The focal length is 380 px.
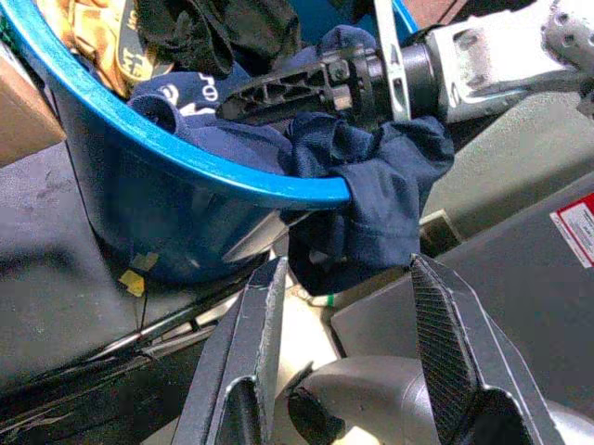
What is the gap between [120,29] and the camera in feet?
0.902

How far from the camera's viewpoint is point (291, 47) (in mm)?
384

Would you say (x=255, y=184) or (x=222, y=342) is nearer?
(x=222, y=342)

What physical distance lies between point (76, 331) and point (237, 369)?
361 mm

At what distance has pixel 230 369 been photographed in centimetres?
7.0

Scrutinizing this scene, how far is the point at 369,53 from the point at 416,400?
292 mm

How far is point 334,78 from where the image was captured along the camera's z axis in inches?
8.90

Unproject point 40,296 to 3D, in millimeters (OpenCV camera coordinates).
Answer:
(-252, 72, 356)

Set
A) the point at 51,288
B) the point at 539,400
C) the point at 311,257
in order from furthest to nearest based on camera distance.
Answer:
the point at 51,288
the point at 311,257
the point at 539,400

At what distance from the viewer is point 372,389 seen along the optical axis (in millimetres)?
388

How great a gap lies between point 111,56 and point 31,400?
0.297m

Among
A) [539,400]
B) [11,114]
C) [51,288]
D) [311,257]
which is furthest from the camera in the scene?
[51,288]

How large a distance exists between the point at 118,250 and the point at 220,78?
0.198 meters

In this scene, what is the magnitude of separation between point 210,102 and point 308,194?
13.9 cm

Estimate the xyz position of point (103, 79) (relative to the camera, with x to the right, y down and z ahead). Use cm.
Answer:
(-14.5, -10.3, 27.1)

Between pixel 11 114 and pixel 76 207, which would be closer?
pixel 11 114

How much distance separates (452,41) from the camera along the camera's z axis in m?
0.233

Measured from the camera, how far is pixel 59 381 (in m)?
0.333

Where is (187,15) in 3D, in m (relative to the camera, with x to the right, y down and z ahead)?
(-0.089, -0.159, 0.288)

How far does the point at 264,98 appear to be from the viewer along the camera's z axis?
0.765 ft

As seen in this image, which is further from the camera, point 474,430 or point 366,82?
point 366,82

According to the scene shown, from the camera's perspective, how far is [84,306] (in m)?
0.371

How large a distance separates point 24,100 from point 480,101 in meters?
0.242
